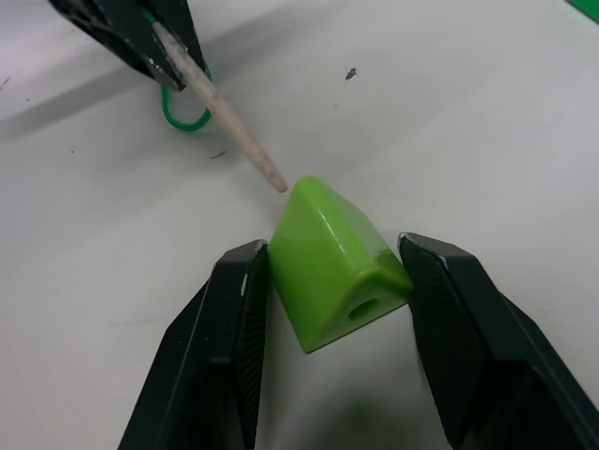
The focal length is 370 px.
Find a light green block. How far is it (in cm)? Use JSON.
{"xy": [333, 263], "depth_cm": 7.5}
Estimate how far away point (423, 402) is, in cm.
8.2
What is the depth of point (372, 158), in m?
0.117
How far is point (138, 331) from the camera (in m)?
0.095
